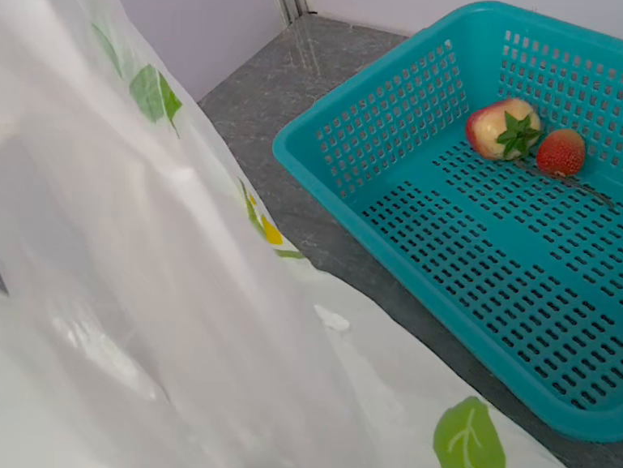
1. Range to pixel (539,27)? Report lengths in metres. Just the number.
0.515
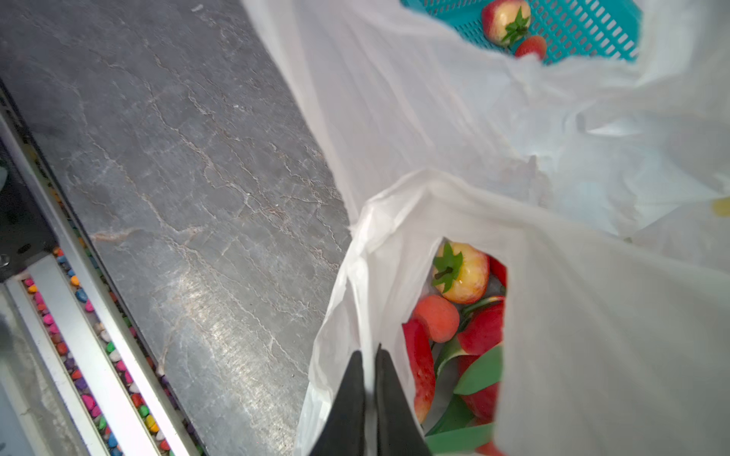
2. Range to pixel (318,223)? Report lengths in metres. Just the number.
0.291
